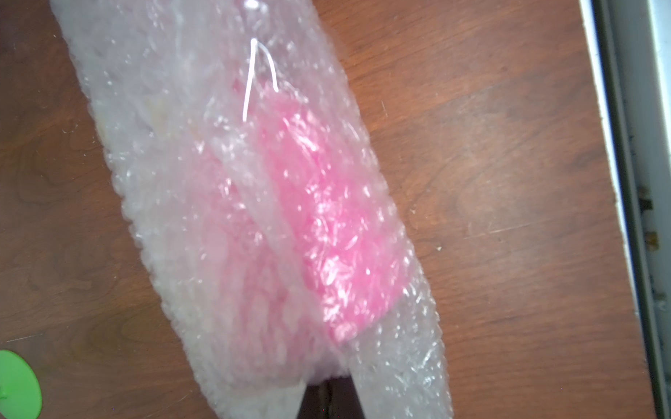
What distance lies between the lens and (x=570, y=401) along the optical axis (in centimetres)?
13.6

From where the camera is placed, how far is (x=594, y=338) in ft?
0.430

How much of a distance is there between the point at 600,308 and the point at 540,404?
0.062 metres

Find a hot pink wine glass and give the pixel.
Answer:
(328,220)

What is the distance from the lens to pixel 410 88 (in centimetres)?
13.7

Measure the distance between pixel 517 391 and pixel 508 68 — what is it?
0.555ft

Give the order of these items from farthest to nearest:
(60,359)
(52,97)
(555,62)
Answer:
(60,359) → (52,97) → (555,62)

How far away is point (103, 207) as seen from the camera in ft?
0.615

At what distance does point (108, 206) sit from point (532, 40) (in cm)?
29.1

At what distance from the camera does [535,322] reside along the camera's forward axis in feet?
0.445

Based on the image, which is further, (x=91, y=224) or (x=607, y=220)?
(x=91, y=224)

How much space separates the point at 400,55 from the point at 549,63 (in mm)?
73

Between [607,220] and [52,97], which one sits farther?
[52,97]

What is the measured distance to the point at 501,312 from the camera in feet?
0.454

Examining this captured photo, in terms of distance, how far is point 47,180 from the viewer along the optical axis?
197 millimetres

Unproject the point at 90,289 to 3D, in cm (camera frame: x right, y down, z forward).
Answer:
(-20.5, 6.3, 19.9)

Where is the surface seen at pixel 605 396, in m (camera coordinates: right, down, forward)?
(0.149, 0.096, 0.132)

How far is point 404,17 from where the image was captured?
135 mm
